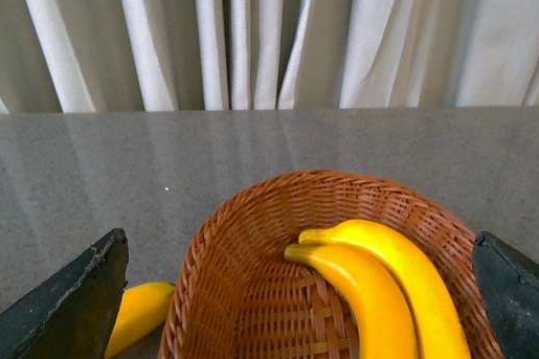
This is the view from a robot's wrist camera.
Query: How far are the pincers' tips from the wicker basket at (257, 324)? Use millimetres. Roughly is fine.
Result: around 264 mm
Query: left or right of the gripper, the banana at (387, 349)?
Result: right
Query: Does the hand have to go higher or lower in its camera image to point at the banana at (387, 349)?
Result: down
Query: If we only count the gripper's forward direction, how far is the banana at (387, 349) from the fingertips? Use millimetres. Roughly is fine.
Result: around 91 mm
